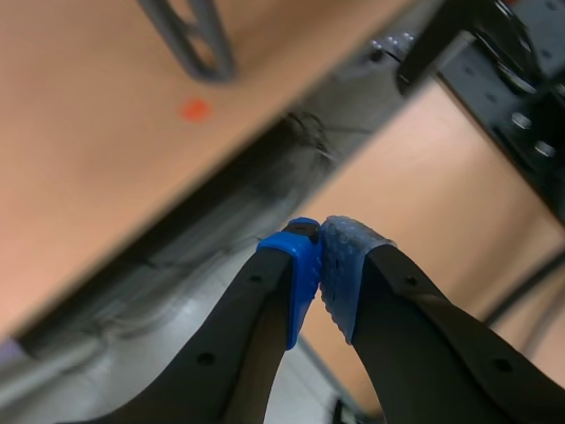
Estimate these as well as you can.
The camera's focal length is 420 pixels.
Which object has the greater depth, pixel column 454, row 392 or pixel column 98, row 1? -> pixel column 98, row 1
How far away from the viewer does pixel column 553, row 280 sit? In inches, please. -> about 14.0 inches
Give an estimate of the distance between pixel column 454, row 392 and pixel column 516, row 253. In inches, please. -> about 13.4 inches
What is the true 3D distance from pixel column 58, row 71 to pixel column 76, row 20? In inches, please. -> about 2.0 inches
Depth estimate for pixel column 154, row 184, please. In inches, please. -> about 15.3 inches
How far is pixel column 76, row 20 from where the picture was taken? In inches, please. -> about 15.6 inches
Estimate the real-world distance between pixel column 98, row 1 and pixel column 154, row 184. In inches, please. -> about 7.2 inches
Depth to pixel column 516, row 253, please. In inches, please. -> about 14.1 inches
